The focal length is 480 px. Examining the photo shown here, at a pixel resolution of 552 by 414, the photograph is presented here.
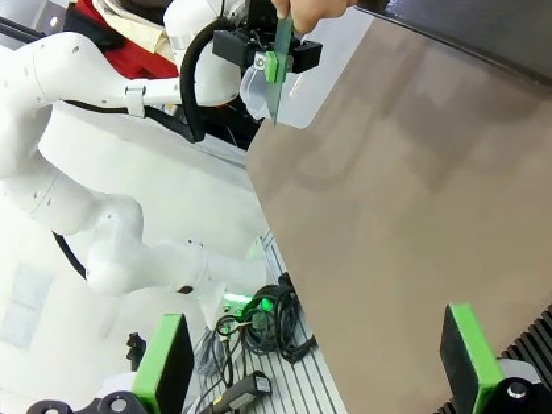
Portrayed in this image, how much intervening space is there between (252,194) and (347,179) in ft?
5.26

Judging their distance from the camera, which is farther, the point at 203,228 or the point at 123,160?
the point at 203,228

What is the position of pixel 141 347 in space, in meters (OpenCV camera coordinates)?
(-0.433, 0.448, 1.447)

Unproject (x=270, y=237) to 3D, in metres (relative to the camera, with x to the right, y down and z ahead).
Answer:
(-0.014, 0.076, 1.174)

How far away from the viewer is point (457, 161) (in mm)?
490

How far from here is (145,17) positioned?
1842 mm

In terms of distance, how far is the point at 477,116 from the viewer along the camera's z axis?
0.48 metres

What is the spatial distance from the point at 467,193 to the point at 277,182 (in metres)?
0.47

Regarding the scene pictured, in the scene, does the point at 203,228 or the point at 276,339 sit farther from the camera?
the point at 203,228

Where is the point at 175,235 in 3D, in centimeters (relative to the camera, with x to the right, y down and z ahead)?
(-46.0, 13.1, 215.9)

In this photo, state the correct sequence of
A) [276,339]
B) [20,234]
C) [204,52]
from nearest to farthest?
[204,52] → [276,339] → [20,234]

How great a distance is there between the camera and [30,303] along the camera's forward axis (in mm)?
2149

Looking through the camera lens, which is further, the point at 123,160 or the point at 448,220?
the point at 123,160

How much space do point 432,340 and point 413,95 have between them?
0.33 m

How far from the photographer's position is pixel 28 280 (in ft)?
6.81

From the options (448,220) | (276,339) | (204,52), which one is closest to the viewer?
(448,220)

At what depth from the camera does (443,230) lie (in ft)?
1.56

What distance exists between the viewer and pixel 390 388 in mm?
460

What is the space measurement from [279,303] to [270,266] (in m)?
0.14

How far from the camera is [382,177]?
60.4cm

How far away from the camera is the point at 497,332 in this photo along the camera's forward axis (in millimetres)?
371

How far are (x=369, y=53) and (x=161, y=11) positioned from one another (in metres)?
1.36

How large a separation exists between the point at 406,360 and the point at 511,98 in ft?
0.96
